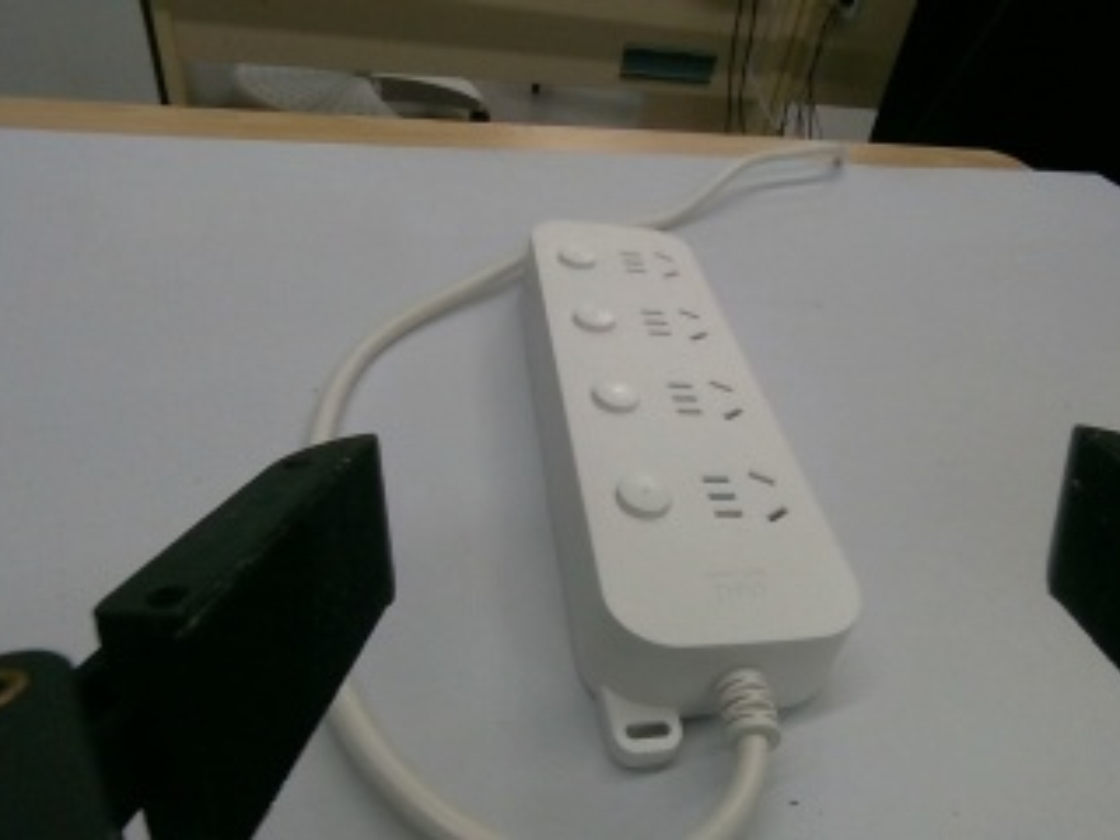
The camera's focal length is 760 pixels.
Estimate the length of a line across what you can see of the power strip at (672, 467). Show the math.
Physical span ≈ 7.3 cm
Opposite edges: (549, 514), (775, 428)
Span in pixels = sqrt((775 - 549)^2 + (514 - 428)^2) = 242 px
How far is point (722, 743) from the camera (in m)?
0.18
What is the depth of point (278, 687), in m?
0.07
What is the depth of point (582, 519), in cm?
19.5
